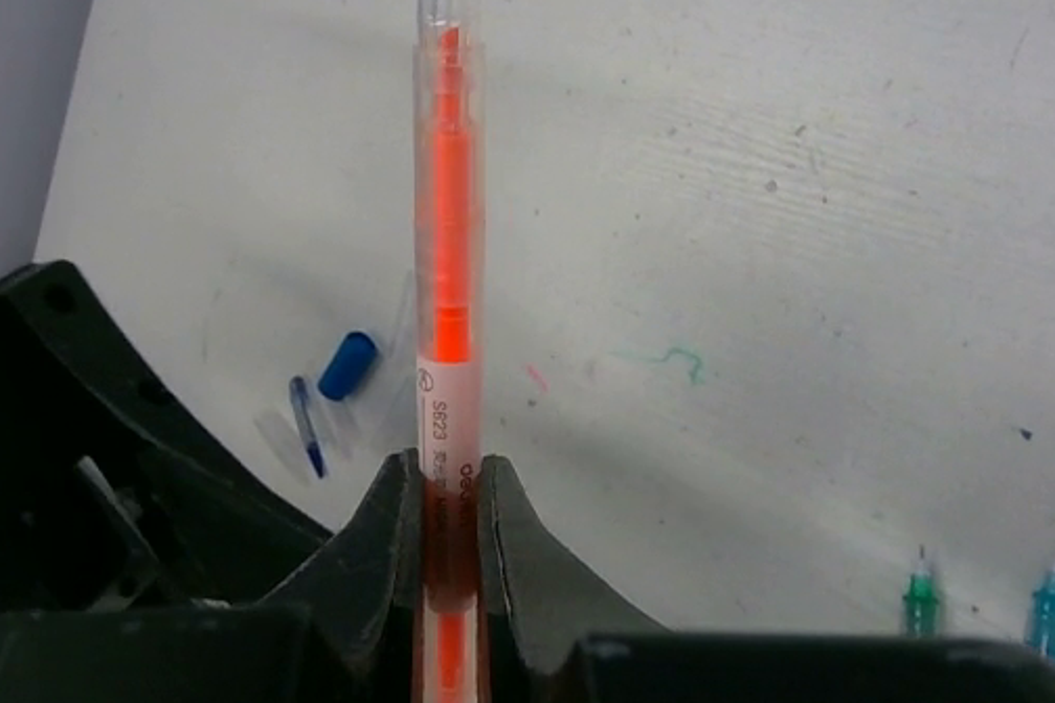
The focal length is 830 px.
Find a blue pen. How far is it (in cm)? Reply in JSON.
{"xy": [300, 396], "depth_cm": 40.6}
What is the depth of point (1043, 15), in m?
0.214
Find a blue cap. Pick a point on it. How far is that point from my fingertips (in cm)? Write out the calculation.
Where the fingertips would meet: pixel (450, 440), depth ~ 14.9 cm
Blue cap: pixel (342, 379), depth ~ 37.3 cm
Ahead = object depth - fingertip depth = 37.3 - 14.9 = 22.4 cm
Right of the fingertips ~ -5.1 cm
Down from the fingertips ~ -0.1 cm
Distance = sqrt(ahead**2 + right**2 + down**2) = sqrt(22.4**2 + (-5.1)**2 + (-0.1)**2) = 23.0 cm
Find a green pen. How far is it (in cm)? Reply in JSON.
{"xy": [917, 601], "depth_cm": 21.9}
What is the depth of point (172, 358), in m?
0.493
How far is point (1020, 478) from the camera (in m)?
0.211
